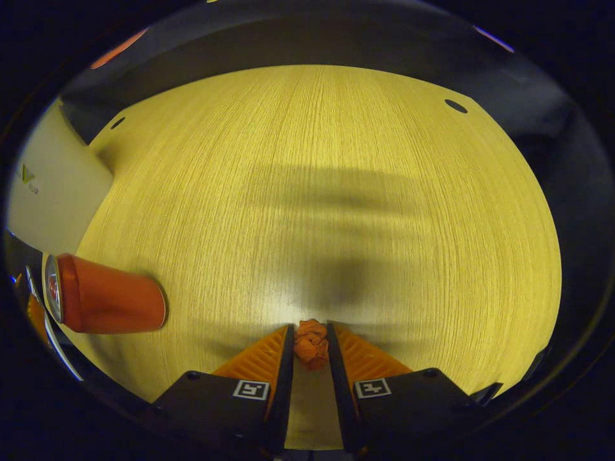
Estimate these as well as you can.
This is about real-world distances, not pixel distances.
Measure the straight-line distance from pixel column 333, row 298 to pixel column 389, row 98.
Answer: 12.4 inches.
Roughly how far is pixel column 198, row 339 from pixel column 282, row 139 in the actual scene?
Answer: 8.7 inches.
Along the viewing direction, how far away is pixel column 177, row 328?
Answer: 5.0 inches.
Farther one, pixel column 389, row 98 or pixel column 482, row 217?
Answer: Pixel column 389, row 98.
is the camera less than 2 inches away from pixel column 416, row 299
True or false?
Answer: False.
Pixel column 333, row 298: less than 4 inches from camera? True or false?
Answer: False.
